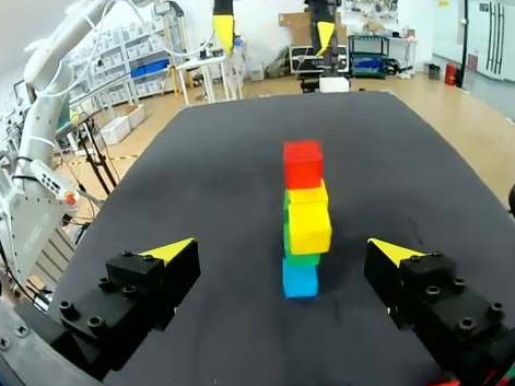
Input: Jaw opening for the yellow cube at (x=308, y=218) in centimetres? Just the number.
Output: 3.0
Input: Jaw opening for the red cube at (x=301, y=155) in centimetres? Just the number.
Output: 3.0
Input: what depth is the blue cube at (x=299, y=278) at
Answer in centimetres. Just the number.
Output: 18.8
